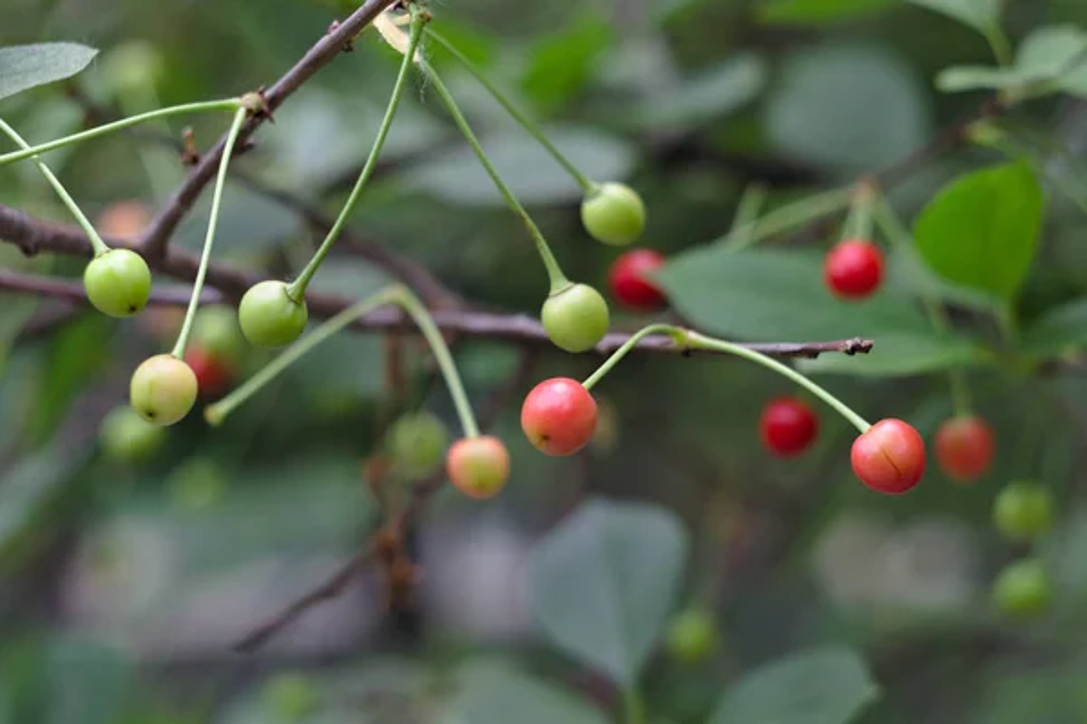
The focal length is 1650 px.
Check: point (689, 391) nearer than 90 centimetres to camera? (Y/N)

Y

